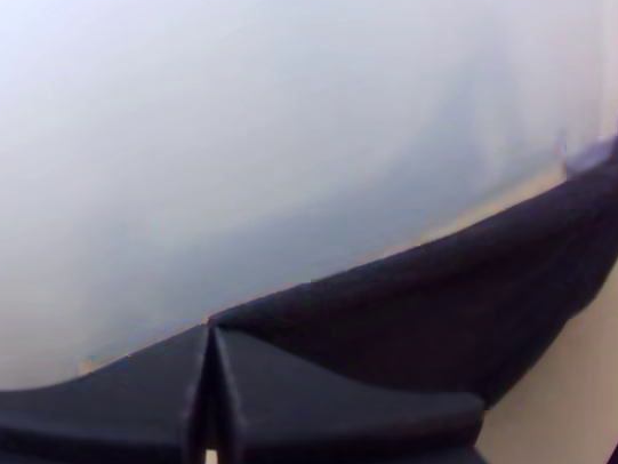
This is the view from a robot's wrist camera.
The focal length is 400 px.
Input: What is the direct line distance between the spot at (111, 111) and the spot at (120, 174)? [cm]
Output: 9.9cm
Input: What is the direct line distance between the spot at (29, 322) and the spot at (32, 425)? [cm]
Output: 75.9cm
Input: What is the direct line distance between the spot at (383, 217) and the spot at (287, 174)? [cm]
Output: 23.1cm
